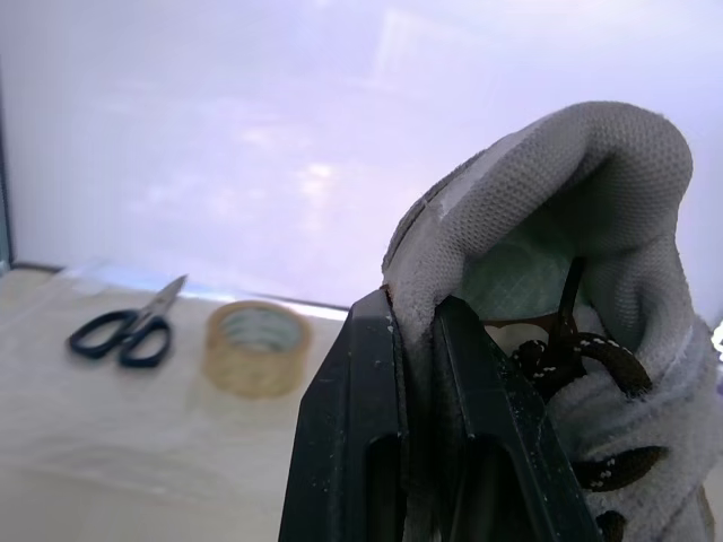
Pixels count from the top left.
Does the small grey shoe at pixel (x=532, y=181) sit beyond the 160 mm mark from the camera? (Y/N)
N
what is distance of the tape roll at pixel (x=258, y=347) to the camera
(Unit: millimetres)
415
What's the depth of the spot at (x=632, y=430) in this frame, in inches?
2.8
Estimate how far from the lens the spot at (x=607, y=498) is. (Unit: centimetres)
7.4
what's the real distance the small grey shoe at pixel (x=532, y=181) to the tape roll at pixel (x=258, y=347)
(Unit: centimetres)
37.6
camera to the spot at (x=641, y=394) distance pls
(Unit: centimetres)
7.3
